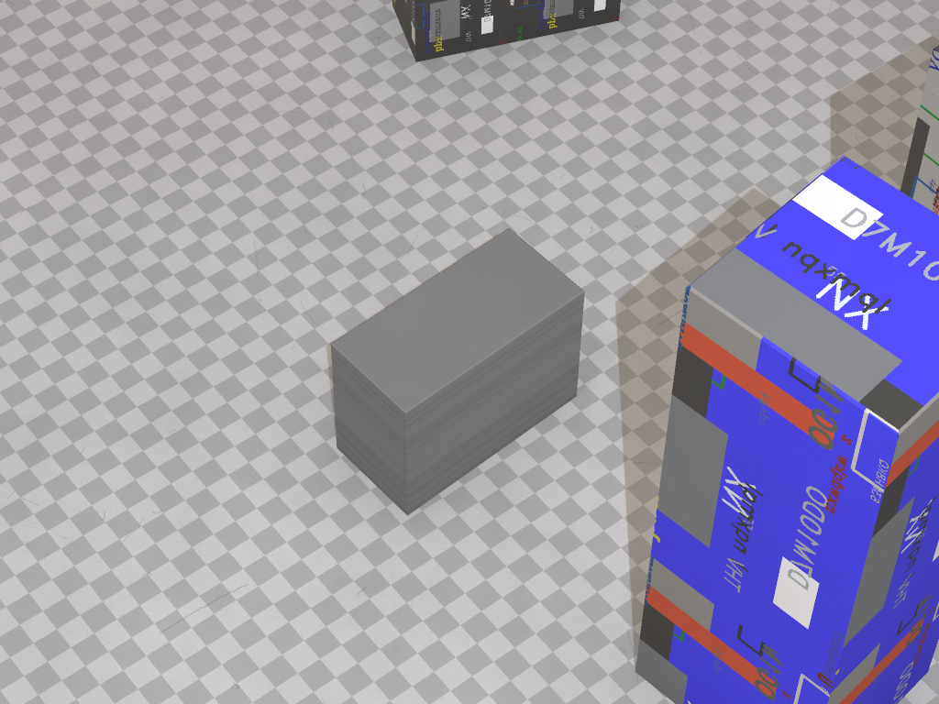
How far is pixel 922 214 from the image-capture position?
63.5 centimetres

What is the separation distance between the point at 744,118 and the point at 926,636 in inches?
11.08

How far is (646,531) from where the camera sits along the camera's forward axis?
0.814 metres

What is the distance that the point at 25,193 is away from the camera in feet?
3.003

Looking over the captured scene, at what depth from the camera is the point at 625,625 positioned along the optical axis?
789 mm

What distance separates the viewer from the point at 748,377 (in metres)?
0.621

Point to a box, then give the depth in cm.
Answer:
[803, 460], 62.6 cm

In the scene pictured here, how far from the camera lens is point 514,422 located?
2.722 feet

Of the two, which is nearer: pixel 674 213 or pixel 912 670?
pixel 912 670

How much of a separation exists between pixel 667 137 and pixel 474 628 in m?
0.253

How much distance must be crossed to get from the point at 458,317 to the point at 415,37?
20.0 centimetres

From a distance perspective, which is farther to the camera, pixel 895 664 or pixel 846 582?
pixel 895 664

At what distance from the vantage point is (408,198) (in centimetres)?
91.6

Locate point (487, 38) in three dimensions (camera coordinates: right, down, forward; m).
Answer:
(0.008, -0.135, 0.967)

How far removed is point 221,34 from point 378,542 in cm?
27.5

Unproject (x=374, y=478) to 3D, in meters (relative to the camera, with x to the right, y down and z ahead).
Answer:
(-0.035, 0.046, 0.823)

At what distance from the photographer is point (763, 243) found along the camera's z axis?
627 millimetres

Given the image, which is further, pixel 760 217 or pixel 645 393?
pixel 760 217
